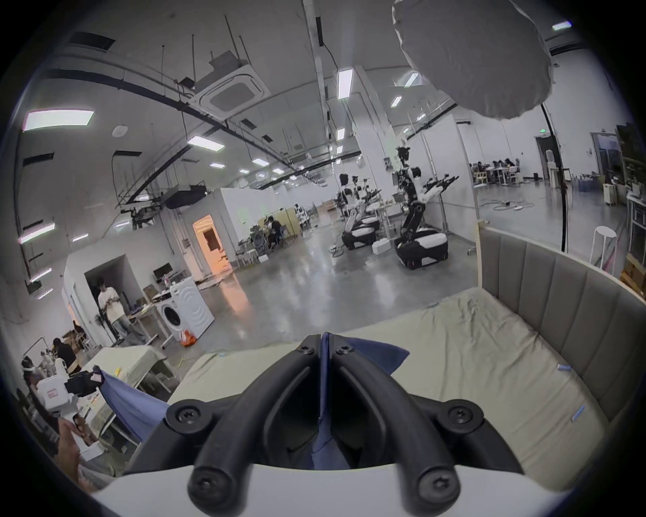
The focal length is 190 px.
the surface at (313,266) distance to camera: 3.96m
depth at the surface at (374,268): 2.82m
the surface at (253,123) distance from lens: 5.74m
